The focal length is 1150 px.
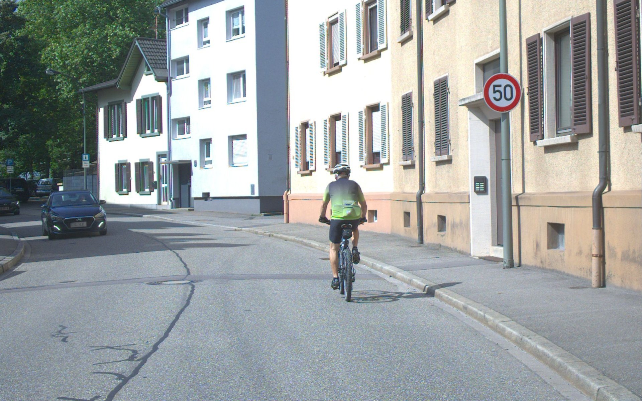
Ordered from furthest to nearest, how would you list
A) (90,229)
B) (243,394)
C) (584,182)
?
(90,229)
(584,182)
(243,394)

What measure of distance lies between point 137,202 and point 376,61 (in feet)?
112

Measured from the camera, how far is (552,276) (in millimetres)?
16000

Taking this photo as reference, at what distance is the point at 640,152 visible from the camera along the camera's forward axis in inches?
520

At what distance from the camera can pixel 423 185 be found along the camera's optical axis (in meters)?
25.7

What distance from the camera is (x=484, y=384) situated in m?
8.71

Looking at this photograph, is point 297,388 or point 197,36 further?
point 197,36

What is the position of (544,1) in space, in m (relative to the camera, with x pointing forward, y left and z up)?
(16.74, -3.30, 2.82)

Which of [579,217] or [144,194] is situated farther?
[144,194]

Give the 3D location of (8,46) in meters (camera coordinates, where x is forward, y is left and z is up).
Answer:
(73.68, 19.99, 9.56)

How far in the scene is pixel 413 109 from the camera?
26.6 metres

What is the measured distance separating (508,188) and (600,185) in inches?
220

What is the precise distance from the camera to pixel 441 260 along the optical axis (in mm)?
20156

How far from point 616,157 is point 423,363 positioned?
5.35 meters

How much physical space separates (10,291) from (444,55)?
395 inches

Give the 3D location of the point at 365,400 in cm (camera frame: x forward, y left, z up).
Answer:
(804, -33, -142)

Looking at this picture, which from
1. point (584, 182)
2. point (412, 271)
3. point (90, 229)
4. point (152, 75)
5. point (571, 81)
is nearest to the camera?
point (584, 182)

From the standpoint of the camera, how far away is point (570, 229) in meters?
16.0

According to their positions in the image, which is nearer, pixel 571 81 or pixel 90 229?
pixel 571 81

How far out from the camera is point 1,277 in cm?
2102

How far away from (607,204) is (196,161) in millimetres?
43364

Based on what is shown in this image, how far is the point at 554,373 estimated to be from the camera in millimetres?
9217

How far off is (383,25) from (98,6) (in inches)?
1747
